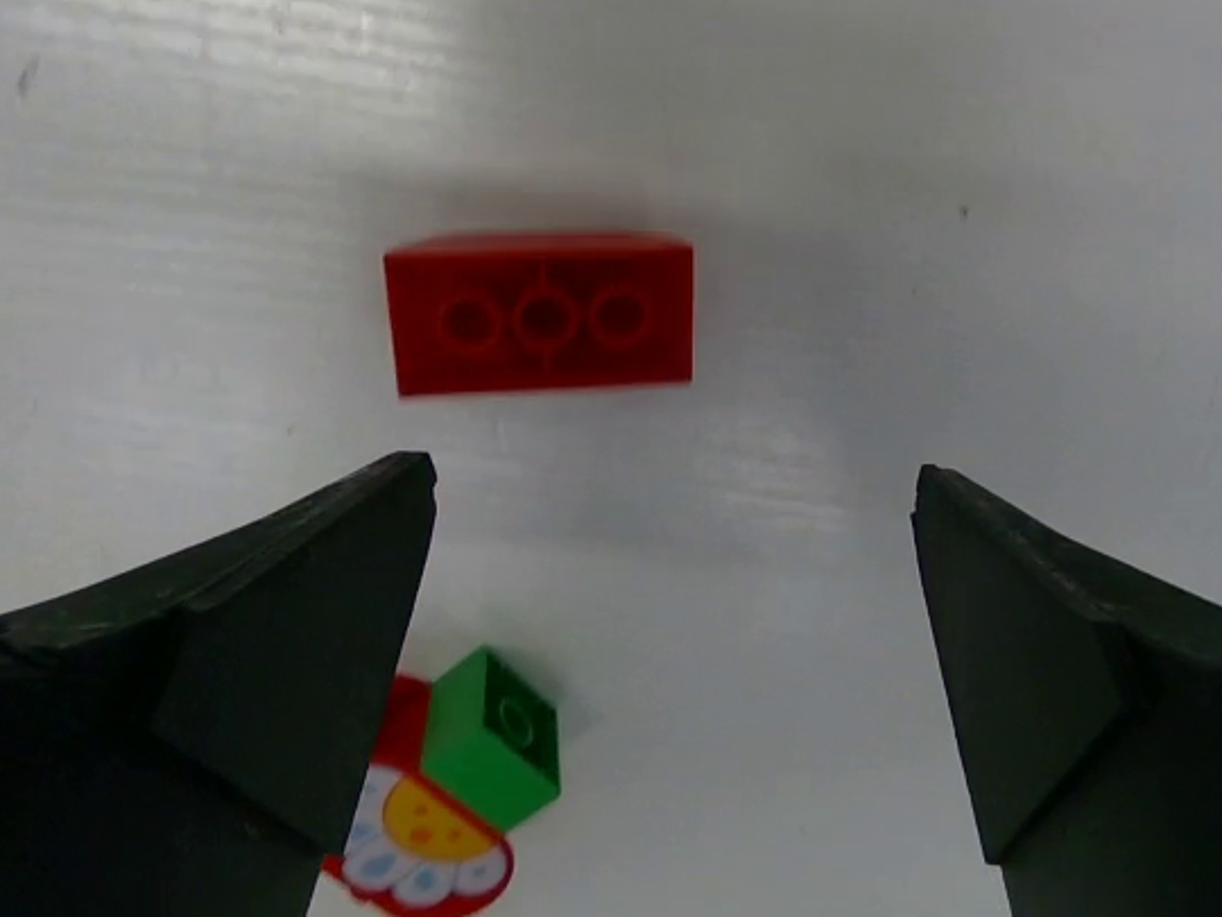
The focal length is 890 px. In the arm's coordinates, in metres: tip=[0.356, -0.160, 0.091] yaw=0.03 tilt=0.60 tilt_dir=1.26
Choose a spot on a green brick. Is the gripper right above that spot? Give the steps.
Green brick: pixel (489, 748)
Going straight down, the gripper lands at: (625, 384)
Error right in the picture ~ -0.036 m
Error up in the picture ~ -0.090 m
Picture right, in the arm's axes = (cos(yaw), sin(yaw)) = (cos(0.03), sin(0.03)) = (1.000, 0.030)
Picture up, in the arm's axes = (-sin(yaw), cos(yaw)) = (-0.030, 1.000)
Move = error right * picture right + error up * picture up = -0.036 * (1.000, 0.030) + (-0.090) * (-0.030, 1.000) = (-0.033, -0.091) m
New position = tip + move = (0.356, -0.160) + (-0.033, -0.091) = (0.323, -0.251) m
Length of the move = sqrt((-0.033)**2 + (-0.091)**2) = 0.097 m
Lined up (within 0.02 m)? 0.097 >= 0.02, so no
